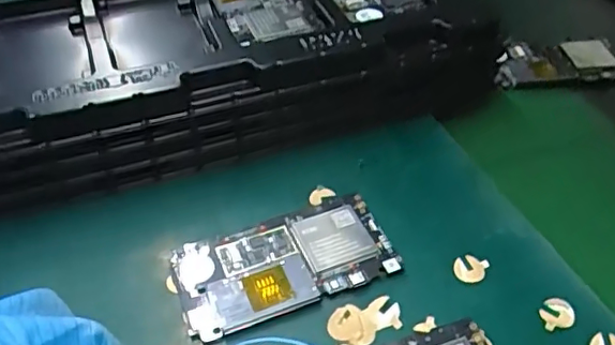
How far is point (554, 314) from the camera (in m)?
0.334
